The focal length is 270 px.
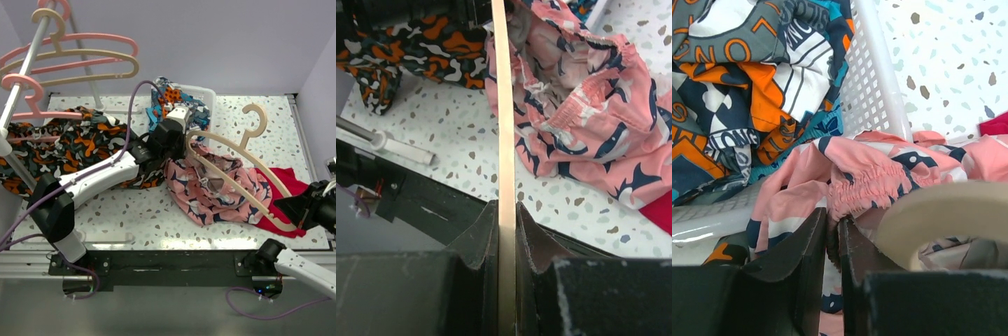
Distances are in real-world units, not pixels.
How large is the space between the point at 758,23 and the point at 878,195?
0.563 feet

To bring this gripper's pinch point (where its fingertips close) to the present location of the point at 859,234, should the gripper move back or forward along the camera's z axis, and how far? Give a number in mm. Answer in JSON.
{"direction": "back", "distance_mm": 46}

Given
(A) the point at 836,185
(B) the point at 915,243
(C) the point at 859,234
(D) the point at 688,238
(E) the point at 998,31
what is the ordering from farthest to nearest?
1. (E) the point at 998,31
2. (D) the point at 688,238
3. (A) the point at 836,185
4. (C) the point at 859,234
5. (B) the point at 915,243

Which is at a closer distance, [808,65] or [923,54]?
[808,65]

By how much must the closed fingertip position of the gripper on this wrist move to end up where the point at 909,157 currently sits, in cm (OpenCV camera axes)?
(4.4, -3.2, 1.0)

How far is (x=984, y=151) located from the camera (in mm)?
238

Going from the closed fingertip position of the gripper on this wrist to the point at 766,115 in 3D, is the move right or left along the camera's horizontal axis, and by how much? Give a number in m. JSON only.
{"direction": "left", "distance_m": 0.060}

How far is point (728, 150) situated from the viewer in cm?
24.7

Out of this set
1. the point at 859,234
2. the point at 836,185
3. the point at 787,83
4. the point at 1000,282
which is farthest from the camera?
the point at 787,83

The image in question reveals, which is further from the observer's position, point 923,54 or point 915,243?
point 923,54

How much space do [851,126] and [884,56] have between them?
8.5 cm

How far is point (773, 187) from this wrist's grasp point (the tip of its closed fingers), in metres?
0.040

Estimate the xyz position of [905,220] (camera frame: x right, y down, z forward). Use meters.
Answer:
(0.019, 0.016, 0.081)

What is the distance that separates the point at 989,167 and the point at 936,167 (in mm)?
100

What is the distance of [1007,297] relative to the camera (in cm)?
3.1

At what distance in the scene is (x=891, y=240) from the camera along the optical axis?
3.37 inches

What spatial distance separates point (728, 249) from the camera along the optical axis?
0.683 ft

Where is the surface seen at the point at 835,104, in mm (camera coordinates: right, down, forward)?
(-5, -70, 298)

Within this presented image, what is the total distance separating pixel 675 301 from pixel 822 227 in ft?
0.267

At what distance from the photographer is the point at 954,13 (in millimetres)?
404

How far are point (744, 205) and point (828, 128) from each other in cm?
13.0

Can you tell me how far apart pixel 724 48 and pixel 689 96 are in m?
0.064

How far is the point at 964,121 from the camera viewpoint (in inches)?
14.89

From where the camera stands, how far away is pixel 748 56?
8.38 inches

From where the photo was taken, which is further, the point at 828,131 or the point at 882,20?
the point at 882,20

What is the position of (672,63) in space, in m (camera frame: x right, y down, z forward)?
(-0.140, -0.087, 0.230)

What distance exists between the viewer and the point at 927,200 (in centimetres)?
7.4
